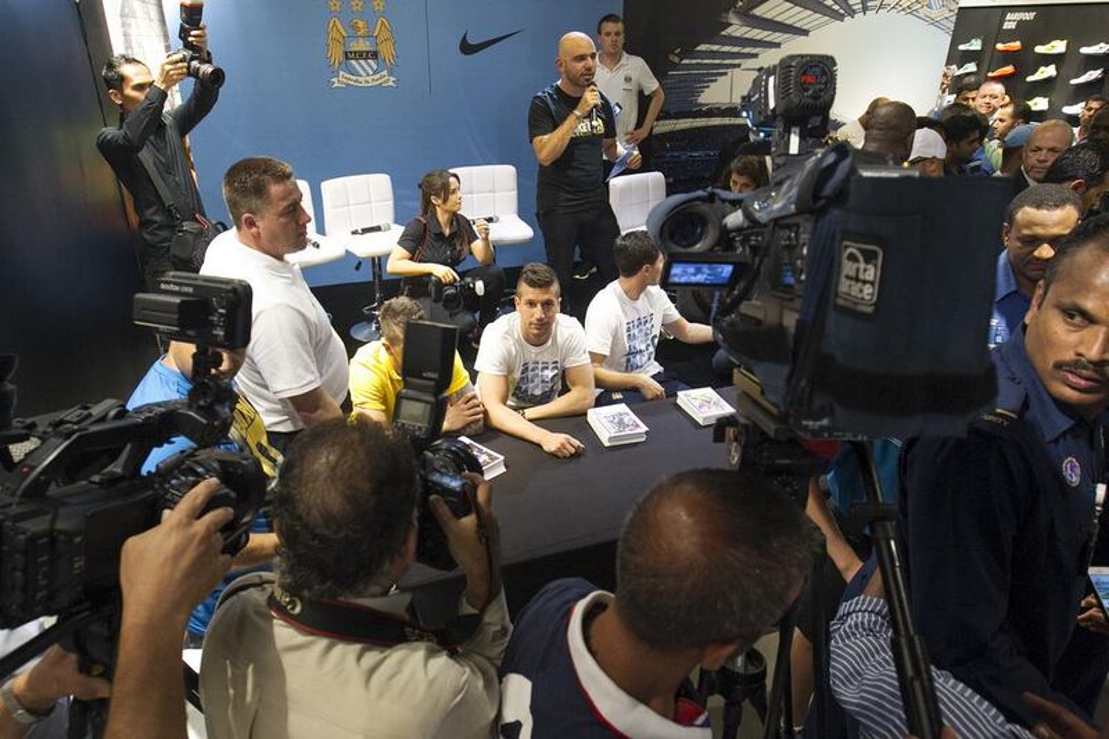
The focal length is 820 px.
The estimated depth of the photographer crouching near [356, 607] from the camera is 105.5cm.
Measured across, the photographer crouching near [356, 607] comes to 39.0cm.
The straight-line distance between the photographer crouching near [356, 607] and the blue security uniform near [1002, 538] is 85.6cm.
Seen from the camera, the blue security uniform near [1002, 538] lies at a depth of 109.9cm.
